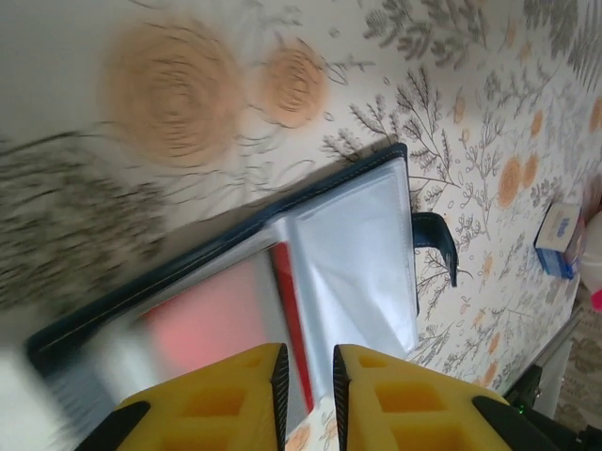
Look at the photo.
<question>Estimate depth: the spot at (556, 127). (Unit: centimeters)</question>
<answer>32.1 cm</answer>
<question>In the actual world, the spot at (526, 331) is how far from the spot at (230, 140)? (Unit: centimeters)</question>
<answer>43.4 cm</answer>
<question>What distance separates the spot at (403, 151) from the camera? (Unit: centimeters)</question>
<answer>17.3 cm</answer>
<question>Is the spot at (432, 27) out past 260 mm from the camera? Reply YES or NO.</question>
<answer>NO</answer>
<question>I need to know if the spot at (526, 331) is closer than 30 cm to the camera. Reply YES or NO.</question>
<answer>NO</answer>
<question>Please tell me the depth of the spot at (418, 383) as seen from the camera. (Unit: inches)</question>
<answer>2.7 in</answer>
